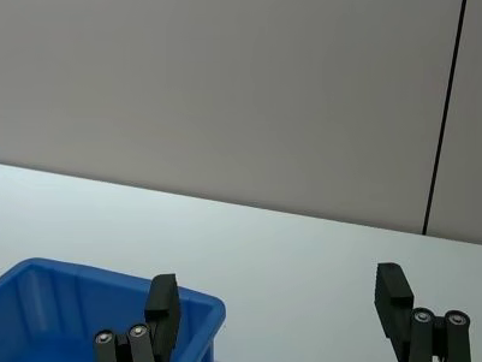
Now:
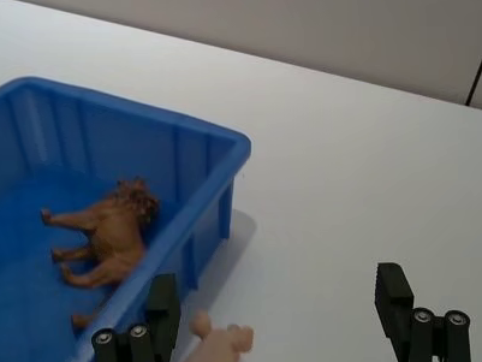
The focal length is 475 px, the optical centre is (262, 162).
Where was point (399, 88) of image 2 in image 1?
[362, 222]
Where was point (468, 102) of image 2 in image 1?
[424, 232]
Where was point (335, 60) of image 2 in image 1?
[303, 203]
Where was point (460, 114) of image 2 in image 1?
[417, 244]
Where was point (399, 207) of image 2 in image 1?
[366, 344]
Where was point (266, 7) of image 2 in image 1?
[237, 162]
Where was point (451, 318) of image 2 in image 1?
on the gripper
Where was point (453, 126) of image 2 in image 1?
[411, 257]
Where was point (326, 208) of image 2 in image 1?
[300, 352]
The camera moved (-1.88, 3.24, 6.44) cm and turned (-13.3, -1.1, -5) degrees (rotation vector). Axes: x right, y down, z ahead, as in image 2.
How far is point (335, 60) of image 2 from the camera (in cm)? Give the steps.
Same point in image 1: (303, 203)
Lens distortion: small
Without the rotation = (303, 203) rotated by (13.3, 1.1, 5) degrees = (314, 96)
Parallax in y = 96 − 60 = 36 px
Pixels from centre = 96 − 162 = -66 px
Depth = (focal length × move down − pixels from centre × move ahead) ÷ parallax = (475 × 3.24 − (-66) × 6.44) ÷ 36 = (1539 − (-425.04)) ÷ 36 = 1964.04 ÷ 36 = 54.6 cm
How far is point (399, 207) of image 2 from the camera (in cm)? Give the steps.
Same point in image 1: (366, 344)
Lens distortion: small
Without the rotation = (366, 344) rotated by (13.3, 1.1, 5) degrees = (358, 235)
Parallax in x = 358 − 399 = -41 px
Pixels from centre = 358 − 262 = 96 px
Depth = (focal length × move right − pixels from centre × move ahead) ÷ parallax = (475 × (-1.88) − 96 × 6.44) ÷ (-41) = (-893 − 618.24) ÷ (-41) = -1511.24 ÷ (-41) = 36.9 cm
